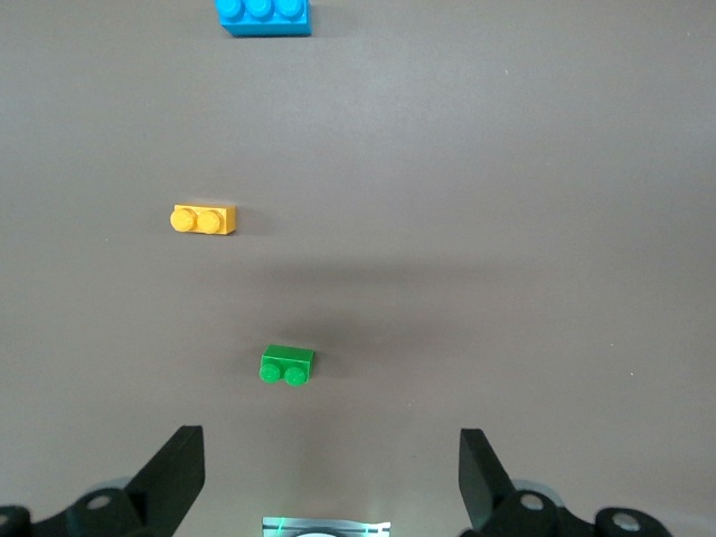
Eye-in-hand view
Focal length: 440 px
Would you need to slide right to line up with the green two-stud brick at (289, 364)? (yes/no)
No
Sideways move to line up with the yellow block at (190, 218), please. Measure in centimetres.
18.8 cm to the left
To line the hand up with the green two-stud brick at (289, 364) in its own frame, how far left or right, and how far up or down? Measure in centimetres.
8.1 cm to the left; 8.5 cm down
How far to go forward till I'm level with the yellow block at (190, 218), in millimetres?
Approx. 346 mm
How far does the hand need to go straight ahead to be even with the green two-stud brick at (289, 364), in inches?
Approx. 14.7 in
